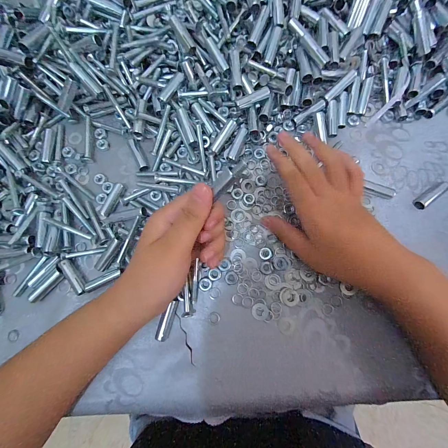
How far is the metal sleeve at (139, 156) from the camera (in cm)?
27.0
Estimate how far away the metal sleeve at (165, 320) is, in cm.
23.0
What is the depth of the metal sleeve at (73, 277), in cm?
23.9
